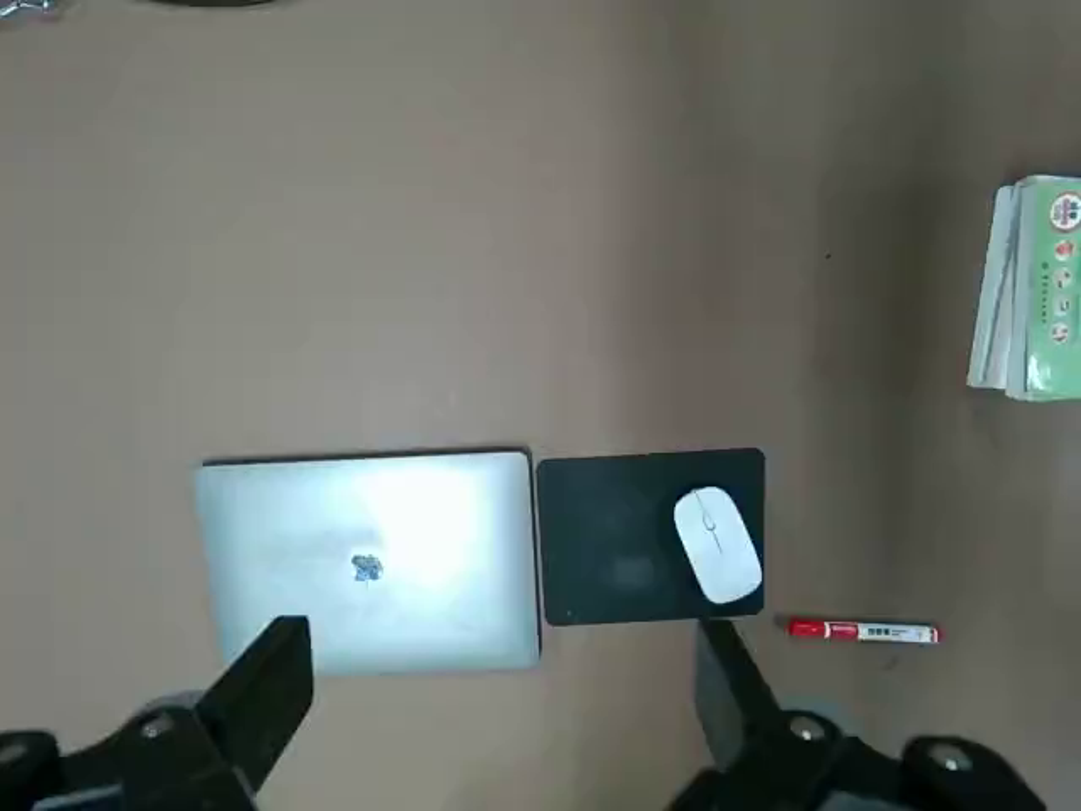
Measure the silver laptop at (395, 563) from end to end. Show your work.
True size ≈ 30.3 cm
Opposite edges: (210, 572), (534, 558)
Size in the image = √((534 - 210)² + (572 - 558)²) = 324 px
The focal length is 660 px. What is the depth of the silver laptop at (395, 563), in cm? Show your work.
Depth = focal length × true size / size in the image = 660 × 30.3 / 324 = 61.7 cm
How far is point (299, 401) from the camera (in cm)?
58.8
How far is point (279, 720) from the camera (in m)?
0.124
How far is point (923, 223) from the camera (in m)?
0.561
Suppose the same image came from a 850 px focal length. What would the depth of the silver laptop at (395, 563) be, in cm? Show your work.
Depth = focal length × true size / size in the image = 850 × 30.3 / 324 = 79.5 cm
